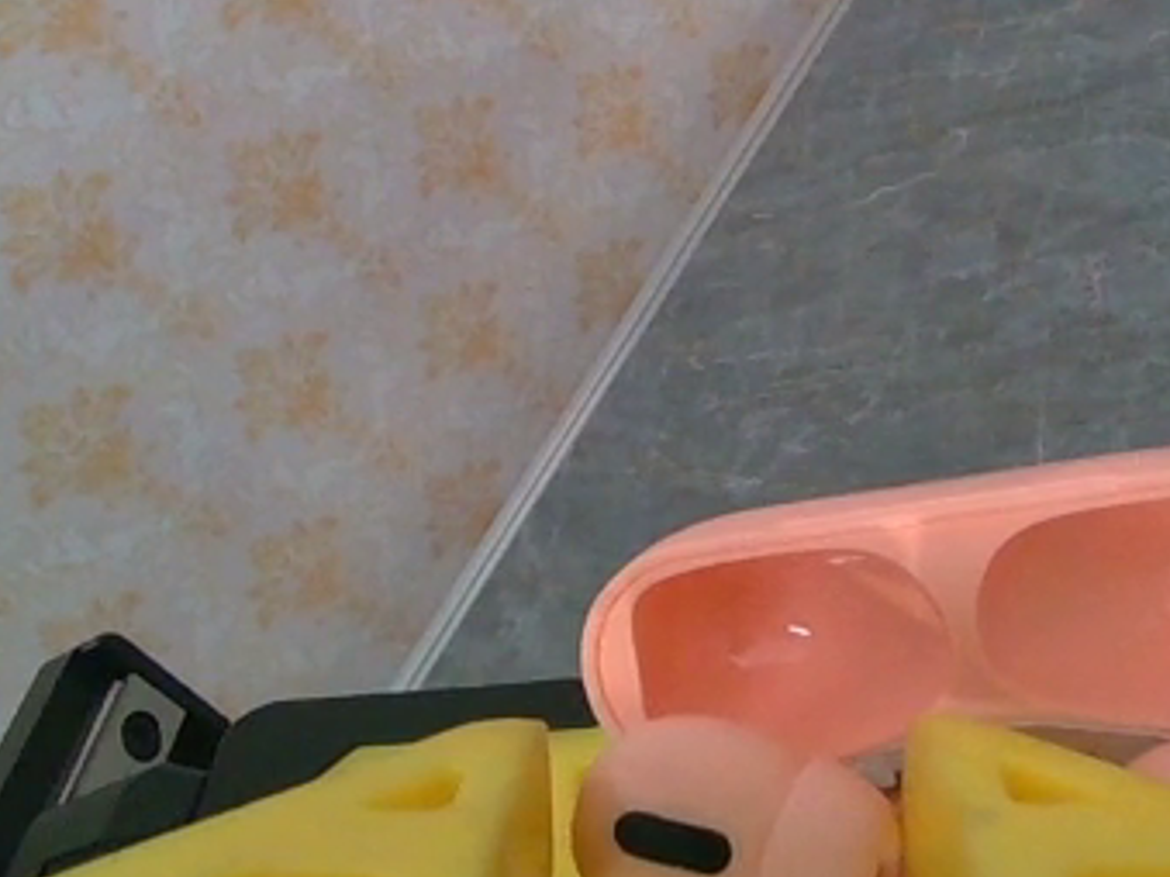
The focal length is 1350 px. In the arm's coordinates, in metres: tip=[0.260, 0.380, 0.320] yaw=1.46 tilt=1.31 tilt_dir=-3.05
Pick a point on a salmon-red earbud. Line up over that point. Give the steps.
Salmon-red earbud: at (733, 833)
Going straight down, the gripper lands at: (733, 783)
Offset right in the picture ≈ -0.001 m
Offset up in the picture ≈ -0.003 m
Picture right, in the arm's axes = (cos(yaw), sin(yaw)) = (cos(1.46), sin(1.46)) = (0.111, 0.994)
Picture up, in the arm's axes = (-sin(yaw), cos(yaw)) = (-0.994, 0.111)
Move = offset right × picture right + offset up × picture up = -0.001 × (0.111, 0.994) + (-0.003) × (-0.994, 0.111) = (0.003, -0.001) m
Goal = tip + move = (0.260, 0.380) + (0.003, -0.001) = (0.263, 0.379) m
Length of the move = √(0.003² + (-0.001)²) = 0.003 m
Lined up before the move (within 0.02 m)? 0.003 < 0.02, so yes
